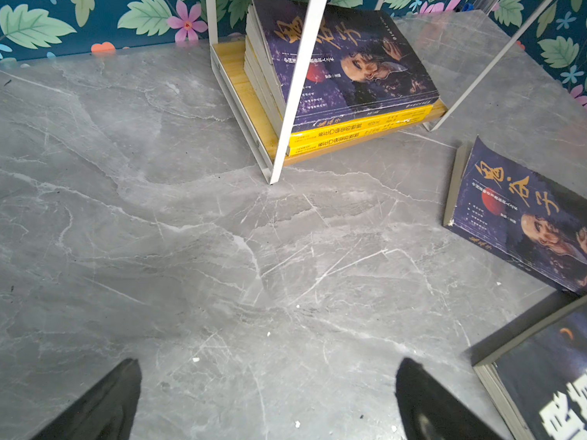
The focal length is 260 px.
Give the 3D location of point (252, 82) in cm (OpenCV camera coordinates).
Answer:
(-5.4, -16.4, 33.2)

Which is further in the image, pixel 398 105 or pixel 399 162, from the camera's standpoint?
pixel 399 162

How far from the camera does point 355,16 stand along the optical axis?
36.0 cm

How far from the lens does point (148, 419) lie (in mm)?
201

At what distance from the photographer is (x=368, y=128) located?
0.334 meters

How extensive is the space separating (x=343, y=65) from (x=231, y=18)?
0.245 metres

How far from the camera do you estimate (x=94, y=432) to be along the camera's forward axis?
0.207ft

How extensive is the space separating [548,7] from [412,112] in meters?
0.576

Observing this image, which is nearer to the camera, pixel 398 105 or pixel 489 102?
pixel 398 105

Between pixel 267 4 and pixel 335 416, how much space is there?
0.402 meters

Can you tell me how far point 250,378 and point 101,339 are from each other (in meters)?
0.137

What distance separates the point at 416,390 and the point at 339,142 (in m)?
0.281

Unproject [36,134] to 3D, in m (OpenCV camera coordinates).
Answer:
(-0.300, -0.094, 0.279)

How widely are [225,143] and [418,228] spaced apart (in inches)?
10.64

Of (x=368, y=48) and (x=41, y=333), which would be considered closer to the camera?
(x=41, y=333)

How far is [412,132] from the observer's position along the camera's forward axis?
43.0cm

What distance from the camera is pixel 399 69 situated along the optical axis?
1.139 feet

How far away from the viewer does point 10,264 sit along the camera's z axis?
0.722 ft

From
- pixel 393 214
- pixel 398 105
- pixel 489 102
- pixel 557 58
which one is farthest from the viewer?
pixel 557 58

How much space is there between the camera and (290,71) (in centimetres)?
28.4

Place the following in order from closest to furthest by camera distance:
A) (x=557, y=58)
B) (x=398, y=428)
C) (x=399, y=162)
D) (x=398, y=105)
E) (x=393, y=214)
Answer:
(x=398, y=428), (x=398, y=105), (x=393, y=214), (x=399, y=162), (x=557, y=58)

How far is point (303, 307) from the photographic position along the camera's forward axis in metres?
0.271

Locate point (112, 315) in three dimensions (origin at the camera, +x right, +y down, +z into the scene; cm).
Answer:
(-16.8, 8.2, 22.5)
